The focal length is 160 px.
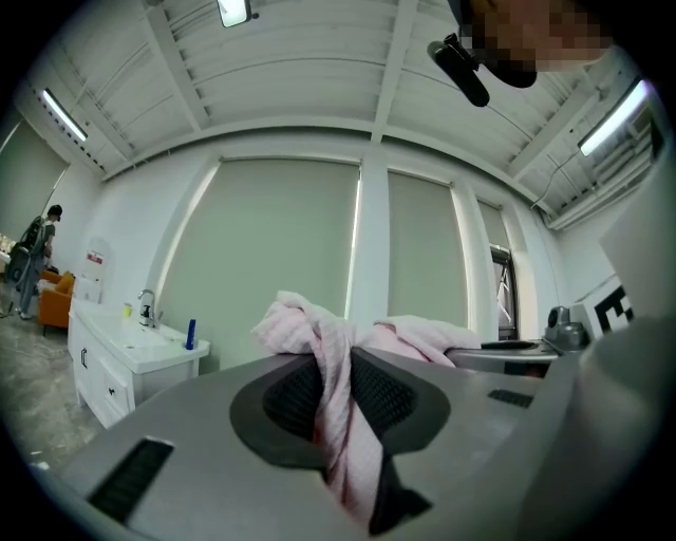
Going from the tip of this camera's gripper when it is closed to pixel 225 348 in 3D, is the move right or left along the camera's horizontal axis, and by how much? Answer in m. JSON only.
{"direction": "left", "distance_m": 0.750}

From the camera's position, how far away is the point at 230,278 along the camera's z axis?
100.3 centimetres

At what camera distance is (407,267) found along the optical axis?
1108 mm

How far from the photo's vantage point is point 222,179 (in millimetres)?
1265

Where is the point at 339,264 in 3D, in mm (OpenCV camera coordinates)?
(13, -43, 1083)

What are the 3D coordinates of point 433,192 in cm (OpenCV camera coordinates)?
(95.2, -77.9, 135.3)

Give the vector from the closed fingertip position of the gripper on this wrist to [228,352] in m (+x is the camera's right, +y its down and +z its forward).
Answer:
(-0.724, 0.482, 0.753)

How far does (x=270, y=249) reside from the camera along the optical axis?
108.1 centimetres

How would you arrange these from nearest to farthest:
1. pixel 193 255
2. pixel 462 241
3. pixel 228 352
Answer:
pixel 228 352
pixel 193 255
pixel 462 241

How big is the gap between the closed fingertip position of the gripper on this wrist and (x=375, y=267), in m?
0.87

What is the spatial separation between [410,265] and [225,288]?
4.385ft

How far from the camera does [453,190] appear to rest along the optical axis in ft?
4.45

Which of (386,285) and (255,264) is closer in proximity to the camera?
(386,285)

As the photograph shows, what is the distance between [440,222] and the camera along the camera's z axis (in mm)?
1253

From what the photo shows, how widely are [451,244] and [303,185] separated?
137.7cm

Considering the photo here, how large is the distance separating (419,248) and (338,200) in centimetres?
75.8

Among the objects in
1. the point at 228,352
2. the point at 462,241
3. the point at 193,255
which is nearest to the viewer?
the point at 228,352

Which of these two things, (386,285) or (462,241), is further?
(462,241)

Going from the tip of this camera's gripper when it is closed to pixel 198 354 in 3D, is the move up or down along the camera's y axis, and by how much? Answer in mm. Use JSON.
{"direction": "down", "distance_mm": 407}

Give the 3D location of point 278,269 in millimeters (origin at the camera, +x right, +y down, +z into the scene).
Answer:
(-403, -7, 1045)

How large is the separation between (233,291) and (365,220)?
3.375ft

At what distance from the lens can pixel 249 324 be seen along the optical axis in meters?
0.93

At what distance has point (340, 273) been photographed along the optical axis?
1.07m

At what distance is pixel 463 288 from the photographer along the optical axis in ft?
3.59

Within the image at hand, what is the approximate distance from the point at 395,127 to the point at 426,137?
0.30 metres

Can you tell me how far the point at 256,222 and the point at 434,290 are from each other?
145.6 cm

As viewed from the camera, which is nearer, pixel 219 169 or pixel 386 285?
pixel 386 285
